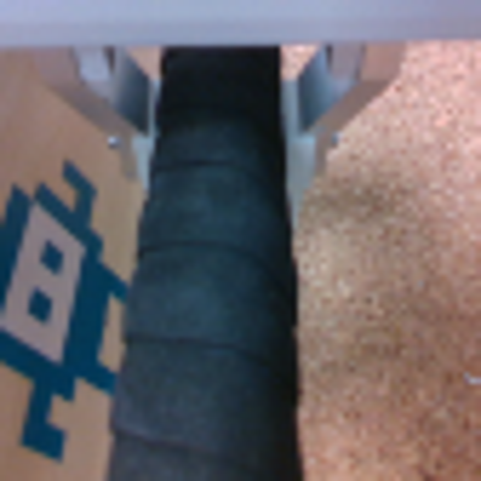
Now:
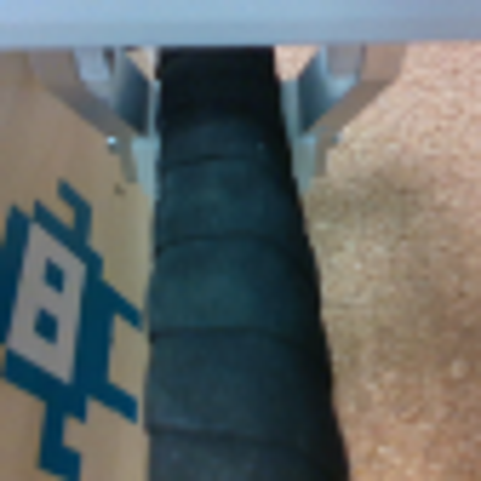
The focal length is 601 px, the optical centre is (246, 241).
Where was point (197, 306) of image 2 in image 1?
moved
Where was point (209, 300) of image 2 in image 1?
moved
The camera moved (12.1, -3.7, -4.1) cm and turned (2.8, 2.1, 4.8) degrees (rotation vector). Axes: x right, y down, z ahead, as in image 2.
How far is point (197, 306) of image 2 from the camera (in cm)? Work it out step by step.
Match in image 1: it moved, so can't triangulate
Estimated depth ≈ 9.9 cm
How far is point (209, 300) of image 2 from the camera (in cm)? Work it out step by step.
Match in image 1: it moved, so can't triangulate
Estimated depth ≈ 9.9 cm
